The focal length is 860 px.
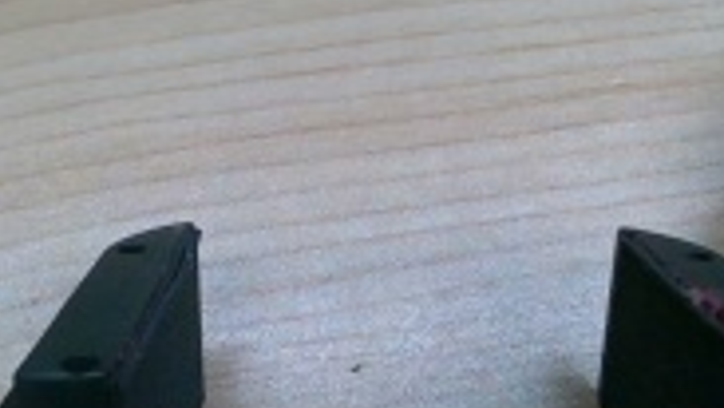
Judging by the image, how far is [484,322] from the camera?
0.372 ft

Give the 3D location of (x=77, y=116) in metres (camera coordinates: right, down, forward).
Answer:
(-0.043, -0.013, 0.128)

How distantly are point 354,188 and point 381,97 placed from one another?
0.057 feet

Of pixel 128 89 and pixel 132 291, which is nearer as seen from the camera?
pixel 132 291

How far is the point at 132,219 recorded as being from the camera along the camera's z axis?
11.9 cm

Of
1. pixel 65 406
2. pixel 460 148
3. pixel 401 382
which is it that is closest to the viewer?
pixel 65 406

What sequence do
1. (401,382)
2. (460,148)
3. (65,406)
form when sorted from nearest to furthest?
(65,406), (401,382), (460,148)

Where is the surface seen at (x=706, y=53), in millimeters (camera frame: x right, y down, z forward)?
(55, -24, 141)

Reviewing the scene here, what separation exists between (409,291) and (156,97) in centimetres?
5.0

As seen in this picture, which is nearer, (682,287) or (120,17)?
(682,287)

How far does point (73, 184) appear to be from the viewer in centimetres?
12.2

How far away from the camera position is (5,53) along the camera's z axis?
5.29 inches

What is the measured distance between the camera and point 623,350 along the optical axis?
0.09 m

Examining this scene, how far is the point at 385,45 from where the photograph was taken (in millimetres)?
139

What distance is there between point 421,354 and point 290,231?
0.083 feet

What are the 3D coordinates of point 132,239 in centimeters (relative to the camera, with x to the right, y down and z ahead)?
(-2.4, 0.4, 9.0)

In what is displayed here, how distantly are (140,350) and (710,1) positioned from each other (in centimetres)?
11.9

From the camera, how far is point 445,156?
0.13 metres

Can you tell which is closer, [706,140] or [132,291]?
[132,291]

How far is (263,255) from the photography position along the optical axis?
4.61 inches

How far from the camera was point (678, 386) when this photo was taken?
0.08 m

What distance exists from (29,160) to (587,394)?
0.08 m

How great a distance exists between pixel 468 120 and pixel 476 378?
0.136 ft
